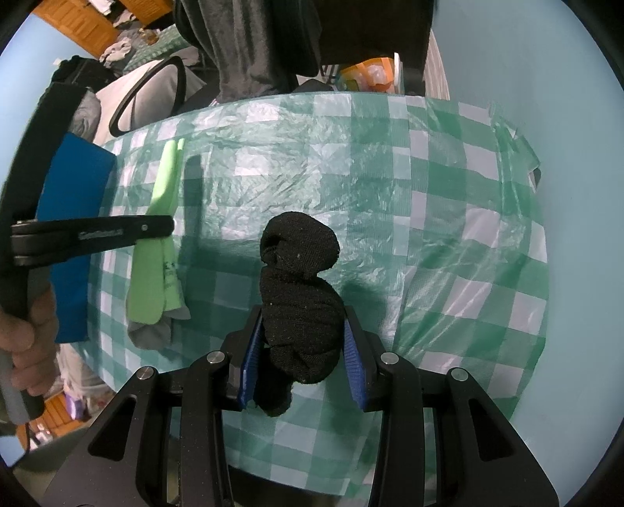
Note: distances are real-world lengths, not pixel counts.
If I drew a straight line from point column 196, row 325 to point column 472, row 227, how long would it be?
9.8 inches.
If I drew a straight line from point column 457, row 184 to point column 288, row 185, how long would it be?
5.5 inches.
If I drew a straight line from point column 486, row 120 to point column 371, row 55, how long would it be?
31.2 inches.
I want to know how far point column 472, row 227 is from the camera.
5.9 inches.
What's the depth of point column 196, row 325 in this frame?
7.9 inches.
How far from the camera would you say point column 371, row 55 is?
25.5 inches.
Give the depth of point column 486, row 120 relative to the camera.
6.0 inches.
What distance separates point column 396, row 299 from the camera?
6.2 inches.
